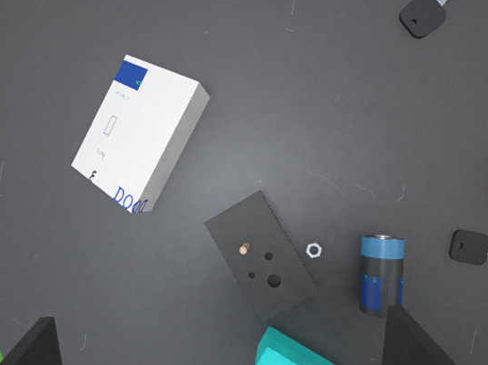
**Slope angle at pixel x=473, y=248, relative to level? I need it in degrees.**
0

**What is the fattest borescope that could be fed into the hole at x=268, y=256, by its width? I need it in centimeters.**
0.6

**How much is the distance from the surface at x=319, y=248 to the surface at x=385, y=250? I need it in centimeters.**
4.3

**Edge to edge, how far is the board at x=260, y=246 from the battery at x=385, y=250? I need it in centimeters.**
2.6

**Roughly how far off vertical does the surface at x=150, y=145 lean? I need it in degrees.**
66

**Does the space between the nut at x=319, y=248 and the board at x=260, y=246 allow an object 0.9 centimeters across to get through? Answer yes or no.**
no

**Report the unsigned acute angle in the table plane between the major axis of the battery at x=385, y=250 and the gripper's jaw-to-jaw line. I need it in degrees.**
86

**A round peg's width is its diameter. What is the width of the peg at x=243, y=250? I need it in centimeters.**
0.5

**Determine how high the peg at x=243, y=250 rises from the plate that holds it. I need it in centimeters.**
2.0

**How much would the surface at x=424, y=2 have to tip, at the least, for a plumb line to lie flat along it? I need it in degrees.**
90

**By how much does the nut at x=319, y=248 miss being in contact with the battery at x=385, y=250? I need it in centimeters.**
2.6

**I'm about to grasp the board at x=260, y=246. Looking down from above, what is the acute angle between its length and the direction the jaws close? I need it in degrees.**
61

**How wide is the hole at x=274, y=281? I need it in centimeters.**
0.9

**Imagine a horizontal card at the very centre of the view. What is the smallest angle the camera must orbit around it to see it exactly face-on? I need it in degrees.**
7

